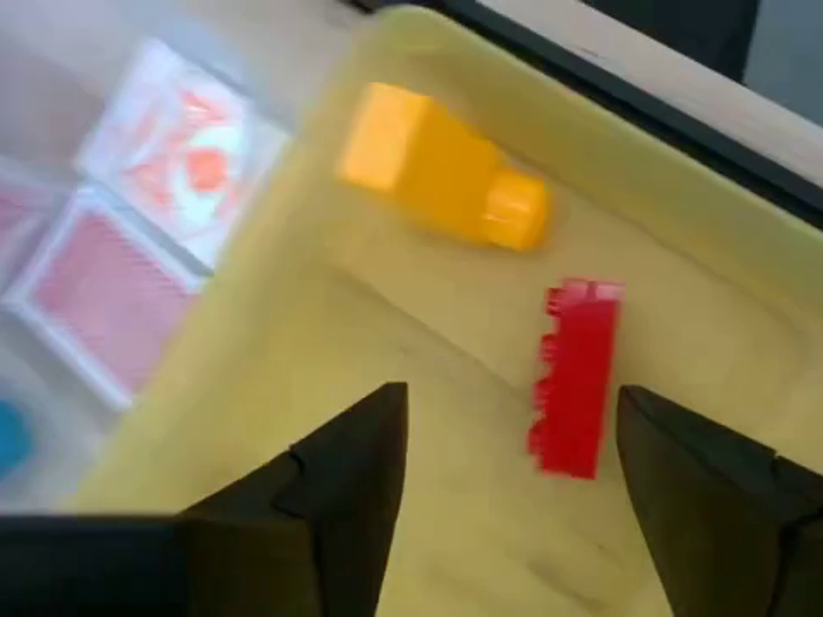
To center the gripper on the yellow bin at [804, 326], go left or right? right
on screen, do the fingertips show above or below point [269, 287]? below
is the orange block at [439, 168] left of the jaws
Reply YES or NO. YES
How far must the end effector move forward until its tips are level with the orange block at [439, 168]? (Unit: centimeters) 8.1 centimeters
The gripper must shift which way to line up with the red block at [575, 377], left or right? right
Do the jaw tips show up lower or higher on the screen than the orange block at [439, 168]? lower
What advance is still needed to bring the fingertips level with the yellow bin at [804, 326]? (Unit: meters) 0.079 meters
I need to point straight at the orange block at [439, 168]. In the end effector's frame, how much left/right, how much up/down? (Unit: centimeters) 1.7 centimeters to the left, 3.6 centimeters up
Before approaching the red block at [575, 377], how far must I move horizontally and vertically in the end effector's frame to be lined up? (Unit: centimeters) 2.5 centimeters to the right, 2.6 centimeters down
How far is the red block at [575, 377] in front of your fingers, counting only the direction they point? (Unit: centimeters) 6.3 centimeters
